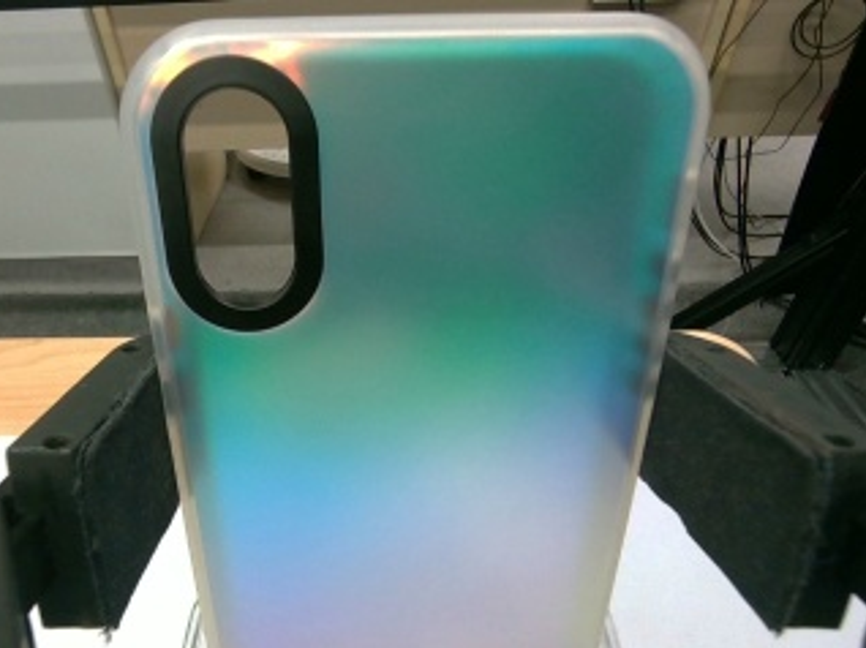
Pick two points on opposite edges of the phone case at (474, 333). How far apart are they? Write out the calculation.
True span ≈ 6.5 cm
Edges: (153, 333), (665, 333)
Apparent span = 665 - 153 = 512 px
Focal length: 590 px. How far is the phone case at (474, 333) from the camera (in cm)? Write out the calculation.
Distance = focal length × true span / apparent span = 590 × 6.5 / 512 = 7.5 cm
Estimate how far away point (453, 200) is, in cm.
6.8
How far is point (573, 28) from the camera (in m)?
0.061
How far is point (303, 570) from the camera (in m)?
0.089
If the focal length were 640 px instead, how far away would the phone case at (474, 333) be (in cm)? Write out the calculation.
Distance = focal length × true span / apparent span = 640 × 6.5 / 512 = 8.1 cm
